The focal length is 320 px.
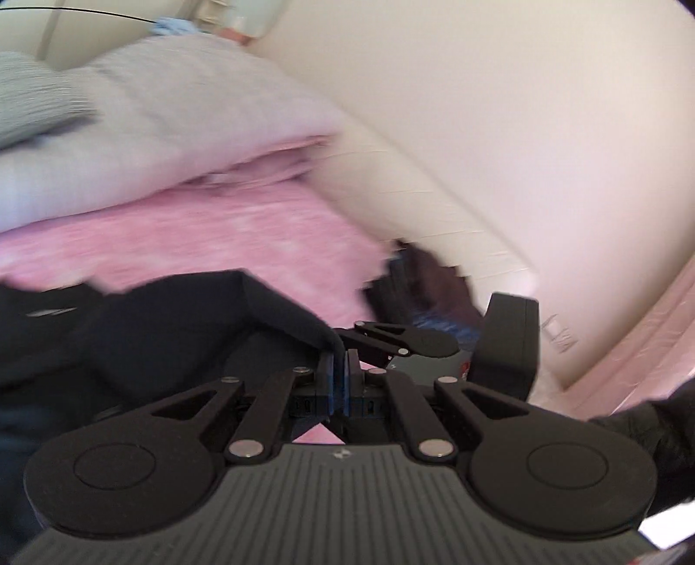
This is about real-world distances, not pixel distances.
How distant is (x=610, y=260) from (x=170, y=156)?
1350 mm

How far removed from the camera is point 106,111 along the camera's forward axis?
0.451m

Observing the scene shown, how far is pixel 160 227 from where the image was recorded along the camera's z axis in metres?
0.557

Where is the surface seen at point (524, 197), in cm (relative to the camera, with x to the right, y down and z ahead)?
(57.8, -26.7, 90.7)

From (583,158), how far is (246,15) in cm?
138.5

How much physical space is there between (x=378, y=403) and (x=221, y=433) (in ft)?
0.168

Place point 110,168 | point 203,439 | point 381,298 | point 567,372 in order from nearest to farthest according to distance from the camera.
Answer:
point 203,439 < point 110,168 < point 381,298 < point 567,372

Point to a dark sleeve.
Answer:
(651, 430)

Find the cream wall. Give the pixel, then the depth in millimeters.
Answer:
(500, 130), 855 millimeters

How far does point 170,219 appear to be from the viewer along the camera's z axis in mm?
592

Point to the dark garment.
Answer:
(143, 335)

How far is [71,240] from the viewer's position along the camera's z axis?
400 mm

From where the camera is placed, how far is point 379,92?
94.2 cm

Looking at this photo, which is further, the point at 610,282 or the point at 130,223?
the point at 610,282

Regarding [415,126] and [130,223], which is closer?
[130,223]

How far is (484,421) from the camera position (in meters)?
0.067

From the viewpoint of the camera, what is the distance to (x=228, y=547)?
35mm

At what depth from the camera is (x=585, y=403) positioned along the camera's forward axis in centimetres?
93.7

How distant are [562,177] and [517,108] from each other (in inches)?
10.32

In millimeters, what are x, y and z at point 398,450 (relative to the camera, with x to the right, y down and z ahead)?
(11, 36, 61)
